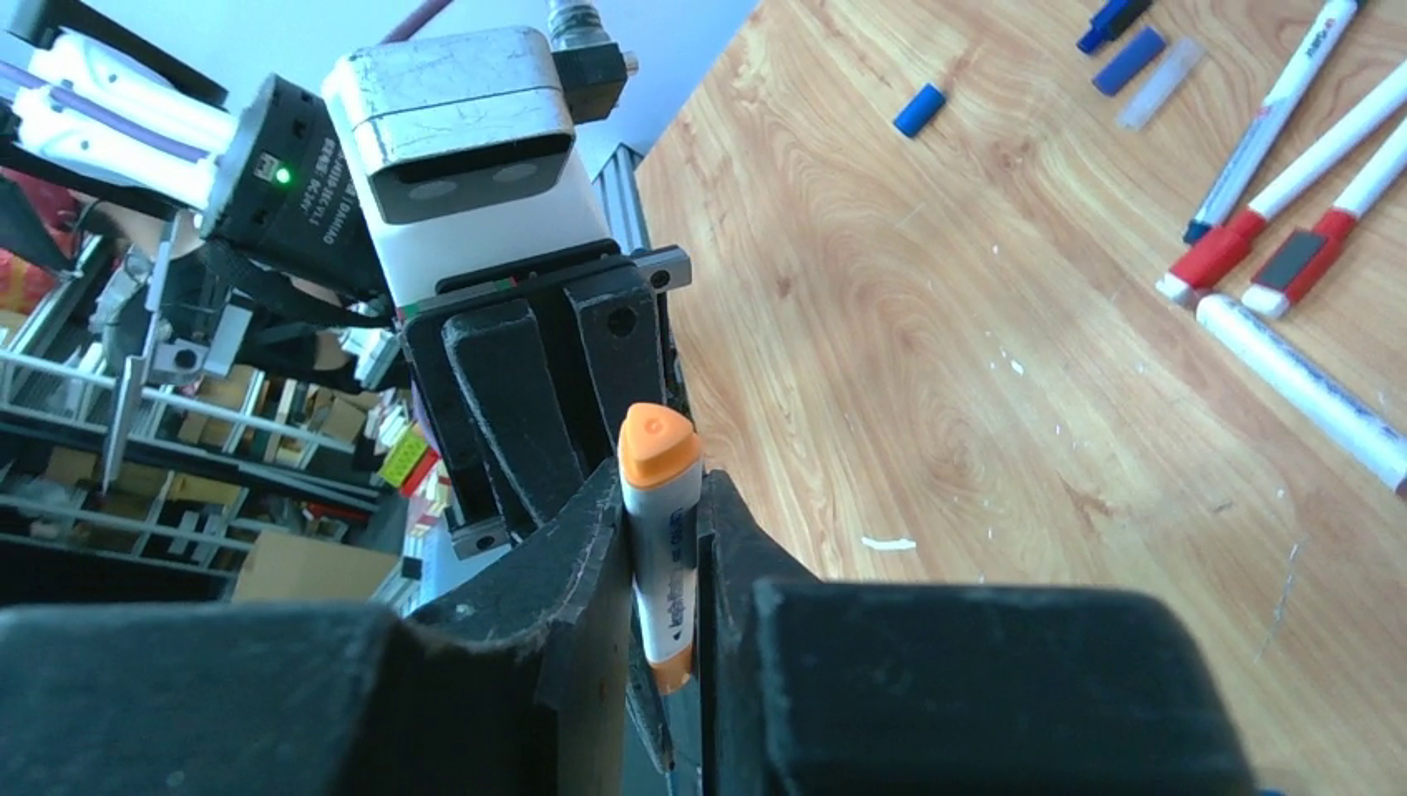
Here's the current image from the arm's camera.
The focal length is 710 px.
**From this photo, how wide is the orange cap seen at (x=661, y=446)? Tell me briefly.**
The physical width of the orange cap seen at (x=661, y=446) comes out to 13 mm.

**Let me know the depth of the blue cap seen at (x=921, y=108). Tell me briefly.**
The blue cap seen at (x=921, y=108) lies at roughly 431 mm from the camera.

